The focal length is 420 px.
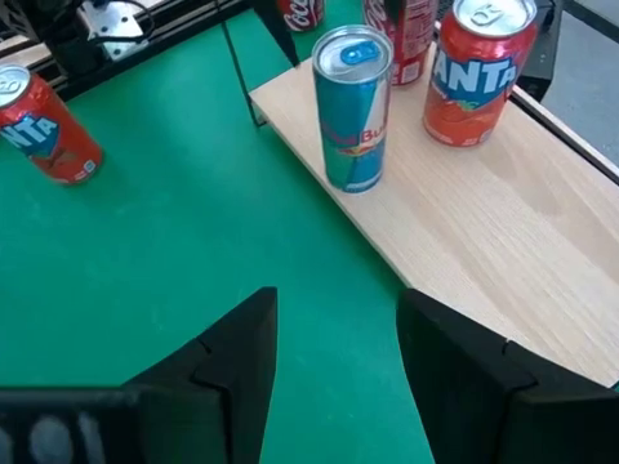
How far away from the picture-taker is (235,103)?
496 millimetres

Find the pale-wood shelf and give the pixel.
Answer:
(528,219)

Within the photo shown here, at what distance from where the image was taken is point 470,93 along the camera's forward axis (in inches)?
12.60

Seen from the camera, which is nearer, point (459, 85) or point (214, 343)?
point (214, 343)

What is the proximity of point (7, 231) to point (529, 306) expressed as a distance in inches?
20.33

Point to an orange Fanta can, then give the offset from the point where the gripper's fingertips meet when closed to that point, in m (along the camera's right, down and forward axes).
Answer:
(470, 71), offset (0.108, -0.135, 0.194)

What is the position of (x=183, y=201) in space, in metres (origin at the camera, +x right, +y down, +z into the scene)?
(-0.134, -0.032, 0.441)

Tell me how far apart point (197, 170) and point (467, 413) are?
16.71 inches

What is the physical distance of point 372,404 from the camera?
33.8cm

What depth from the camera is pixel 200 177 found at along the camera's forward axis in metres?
0.453

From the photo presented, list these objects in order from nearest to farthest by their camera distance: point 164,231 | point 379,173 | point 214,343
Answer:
point 214,343 < point 379,173 < point 164,231

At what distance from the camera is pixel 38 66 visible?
52.8 cm

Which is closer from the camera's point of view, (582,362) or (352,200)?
(582,362)

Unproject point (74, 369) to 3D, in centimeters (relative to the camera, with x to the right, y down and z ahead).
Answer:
(-21.5, 12.5, 37.1)

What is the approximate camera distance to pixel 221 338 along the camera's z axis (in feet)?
0.241

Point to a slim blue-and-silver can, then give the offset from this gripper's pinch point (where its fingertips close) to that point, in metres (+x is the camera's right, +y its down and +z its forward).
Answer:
(351,110), offset (0.021, -0.102, 0.175)

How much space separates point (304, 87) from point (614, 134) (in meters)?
1.436

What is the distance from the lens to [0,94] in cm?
36.8

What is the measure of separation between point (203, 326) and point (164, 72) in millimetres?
339

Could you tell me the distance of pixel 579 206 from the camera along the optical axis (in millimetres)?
351
